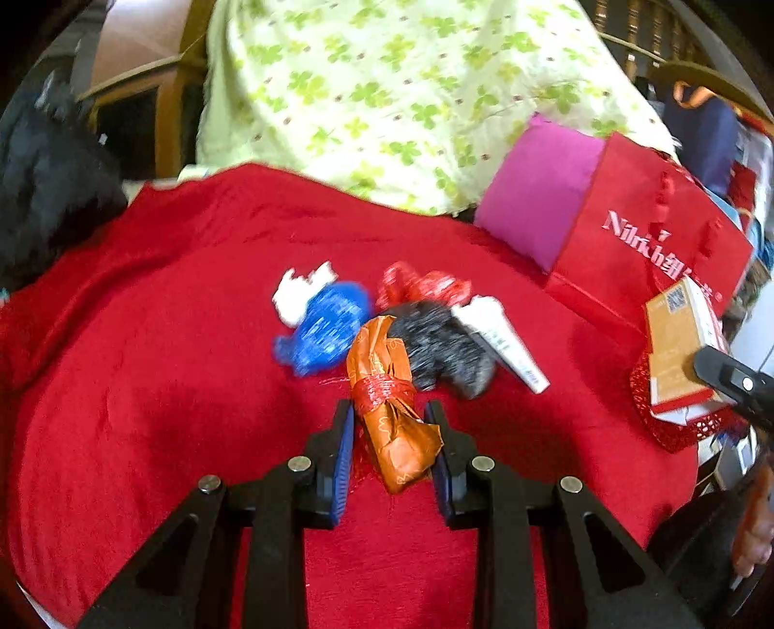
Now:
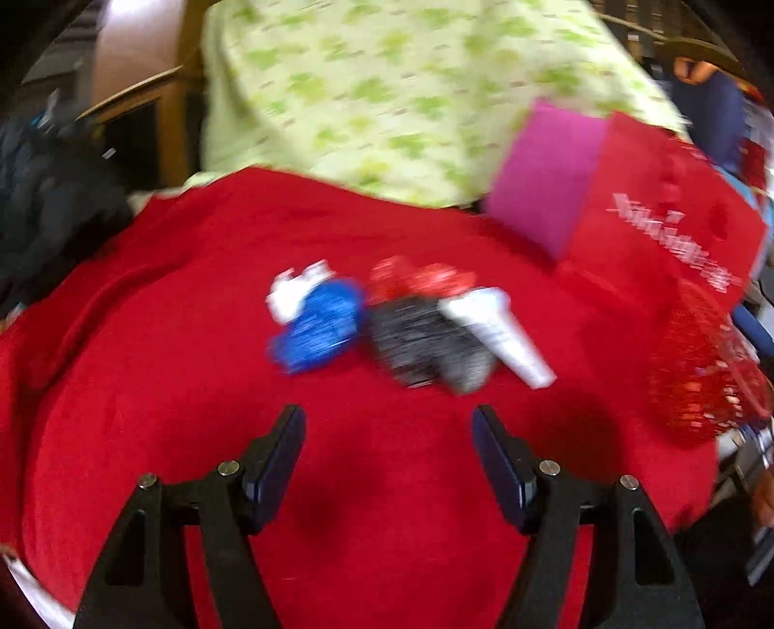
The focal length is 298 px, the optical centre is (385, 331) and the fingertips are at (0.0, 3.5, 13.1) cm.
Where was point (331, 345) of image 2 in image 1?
[343, 347]
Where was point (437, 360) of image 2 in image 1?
[442, 365]
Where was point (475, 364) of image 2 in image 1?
[479, 369]
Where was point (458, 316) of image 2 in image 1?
[466, 323]
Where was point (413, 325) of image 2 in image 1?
[420, 331]
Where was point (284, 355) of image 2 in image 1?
[295, 356]
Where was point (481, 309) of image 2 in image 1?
[487, 317]
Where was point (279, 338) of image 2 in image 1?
[290, 339]
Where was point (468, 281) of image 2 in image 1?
[469, 289]
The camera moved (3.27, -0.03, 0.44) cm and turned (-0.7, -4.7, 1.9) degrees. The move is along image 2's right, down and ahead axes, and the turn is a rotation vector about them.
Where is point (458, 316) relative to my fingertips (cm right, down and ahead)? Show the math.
Same point in image 1: (466, 323)
Lens distortion: small
With the camera's turn undone = (466, 323) rotated by (0.7, 4.7, -1.9) degrees = (493, 316)
Shift in x = 493 − 458 = 35 px
Pixels from centre = 493 − 385 = 108 px
Depth = (focal length × move right − pixels from centre × move ahead) ÷ shift = (298 × 3.27 − 108 × 0.44) ÷ 35 = (974.46 − 47.52) ÷ 35 = 926.94 ÷ 35 = 26.5 cm
Right of the camera = (x − centre x) × depth ÷ focal length = (458 − 385) × 26.5 ÷ 298 = 6.5 cm
Down from the camera = (y − centre y) × depth ÷ focal length = (316 − 331) × 26.5 ÷ 298 = -1.3 cm
Offset = (right, down, depth) − fingertips = (6.5, -1.3, 26.5) − (0.0, 3.5, 13.1) = (6.5, -4.8, 13.4) cm
Between the fingers? no
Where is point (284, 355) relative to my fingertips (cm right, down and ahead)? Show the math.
Same point in image 1: (295, 356)
Lens distortion: small
With the camera's turn undone = (295, 356) rotated by (0.7, 4.7, -1.9) degrees = (322, 354)
Shift in x = 322 − 284 = 38 px
Pixels from centre = 322 − 385 = -63 px
Depth = (focal length × move right − pixels from centre × move ahead) ÷ shift = (298 × 3.27 − (-63) × 0.44) ÷ 38 = (974.46 − (-27.72)) ÷ 38 = 1002.18 ÷ 38 = 26.4 cm
Right of the camera ≈ -9.3 cm
Down from the camera ≈ 2.2 cm
Offset = (right, down, depth) − fingertips = (-9.3, 2.2, 26.4) − (0.0, 3.5, 13.1) = (-9.3, -1.3, 13.3) cm
Between the fingers? no
